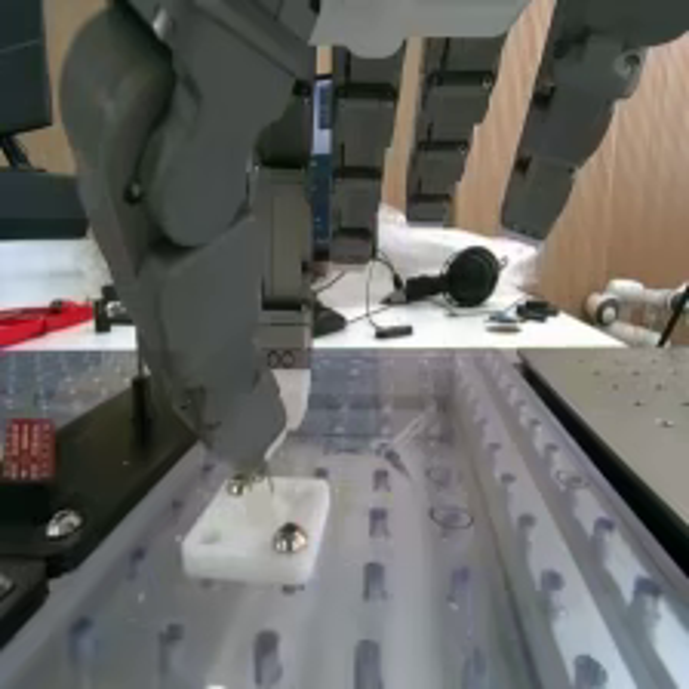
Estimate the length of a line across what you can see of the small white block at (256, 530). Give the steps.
Physical span ≈ 4.1 cm
Opposite edges: (192, 530), (324, 530)
Span in pixels = 324 − 192 = 132 px
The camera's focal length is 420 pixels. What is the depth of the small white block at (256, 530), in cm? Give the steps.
Distance from the camera = focal length × physical span ÷ span in pixels = 420 × 4.1 ÷ 132 = 13.0 cm
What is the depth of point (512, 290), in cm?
103.4
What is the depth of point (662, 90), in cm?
239.0
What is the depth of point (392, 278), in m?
1.098
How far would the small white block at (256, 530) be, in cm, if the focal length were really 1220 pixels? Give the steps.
Distance from the camera = focal length × physical span ÷ span in pixels = 1220 × 4.1 ÷ 132 = 37.9 cm
